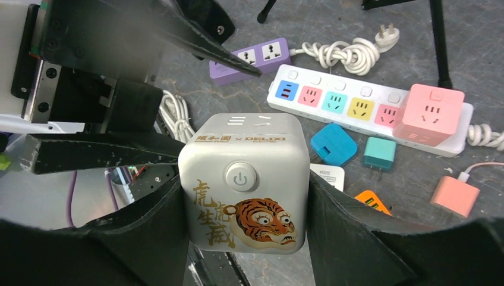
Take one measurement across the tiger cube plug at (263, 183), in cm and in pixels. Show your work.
Physical size ≈ 5.5 cm
Opposite edges: (181, 183), (308, 183)
Size in pixels = 308 − 181 = 127 px
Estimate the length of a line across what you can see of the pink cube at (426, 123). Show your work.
Physical size ≈ 7.9 cm
Opposite edges: (421, 143), (436, 87)
Size in pixels = √((436 − 421)² + (143 − 87)²) = 58 px
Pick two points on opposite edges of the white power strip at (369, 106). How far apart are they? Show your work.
Physical size ≈ 8.2 cm
Opposite edges: (363, 133), (374, 84)
Size in pixels = √((374 − 363)² + (133 − 84)²) = 50 px
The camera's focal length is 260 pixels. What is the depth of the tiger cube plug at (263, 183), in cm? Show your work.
Distance = focal length × physical size ÷ size in pixels = 260 × 5.5 ÷ 127 = 11.3 cm
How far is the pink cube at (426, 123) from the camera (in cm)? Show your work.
Distance = focal length × physical size ÷ size in pixels = 260 × 7.9 ÷ 58 = 35.4 cm
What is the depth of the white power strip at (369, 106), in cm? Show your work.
Distance = focal length × physical size ÷ size in pixels = 260 × 8.2 ÷ 50 = 42.6 cm
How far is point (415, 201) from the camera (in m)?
0.38
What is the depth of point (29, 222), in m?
0.58
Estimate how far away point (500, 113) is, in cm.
37.5
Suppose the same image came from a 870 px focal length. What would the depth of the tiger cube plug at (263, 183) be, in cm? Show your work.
Distance = focal length × physical size ÷ size in pixels = 870 × 5.5 ÷ 127 = 37.7 cm
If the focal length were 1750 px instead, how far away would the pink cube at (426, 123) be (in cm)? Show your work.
Distance = focal length × physical size ÷ size in pixels = 1750 × 7.9 ÷ 58 = 238.4 cm
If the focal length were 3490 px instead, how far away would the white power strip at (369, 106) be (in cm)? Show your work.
Distance = focal length × physical size ÷ size in pixels = 3490 × 8.2 ÷ 50 = 572.4 cm
